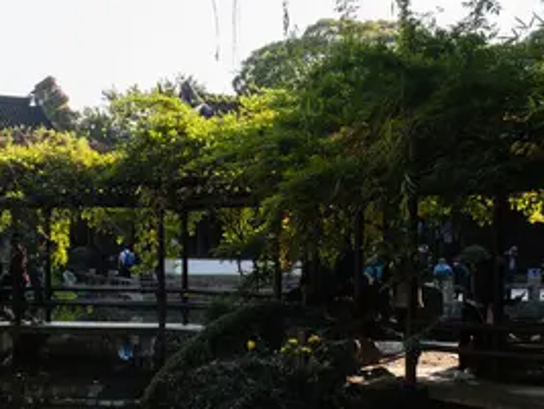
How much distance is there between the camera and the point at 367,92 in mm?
8497

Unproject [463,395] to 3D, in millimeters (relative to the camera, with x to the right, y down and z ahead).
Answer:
(1725, 1738, 8659)

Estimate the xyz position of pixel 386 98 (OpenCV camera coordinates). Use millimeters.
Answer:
(971, -904, 8397)

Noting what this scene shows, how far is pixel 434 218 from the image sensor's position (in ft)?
36.8

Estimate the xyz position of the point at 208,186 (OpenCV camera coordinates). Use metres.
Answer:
(-0.86, -0.25, 12.87)

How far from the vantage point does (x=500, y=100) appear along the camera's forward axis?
8.05 meters

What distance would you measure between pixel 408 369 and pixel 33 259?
8.12m

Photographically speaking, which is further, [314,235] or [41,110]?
[41,110]

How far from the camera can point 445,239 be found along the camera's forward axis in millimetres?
17027

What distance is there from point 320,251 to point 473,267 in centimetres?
161

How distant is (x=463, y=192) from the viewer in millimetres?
8345

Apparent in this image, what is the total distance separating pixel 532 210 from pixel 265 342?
3.75 meters

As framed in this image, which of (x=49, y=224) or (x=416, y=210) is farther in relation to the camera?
(x=49, y=224)

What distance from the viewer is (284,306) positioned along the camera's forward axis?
1097 cm

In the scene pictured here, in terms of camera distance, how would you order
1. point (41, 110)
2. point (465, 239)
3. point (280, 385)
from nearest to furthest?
1. point (280, 385)
2. point (465, 239)
3. point (41, 110)

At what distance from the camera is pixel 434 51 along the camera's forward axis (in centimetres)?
860

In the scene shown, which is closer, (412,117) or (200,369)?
(412,117)

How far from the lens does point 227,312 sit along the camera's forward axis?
11.8 metres

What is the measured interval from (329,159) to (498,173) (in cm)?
182

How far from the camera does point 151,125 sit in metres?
12.9

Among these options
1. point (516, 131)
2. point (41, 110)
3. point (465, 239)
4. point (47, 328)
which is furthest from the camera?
point (41, 110)

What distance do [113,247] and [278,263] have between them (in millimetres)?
12285

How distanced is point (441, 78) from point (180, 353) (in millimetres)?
4597
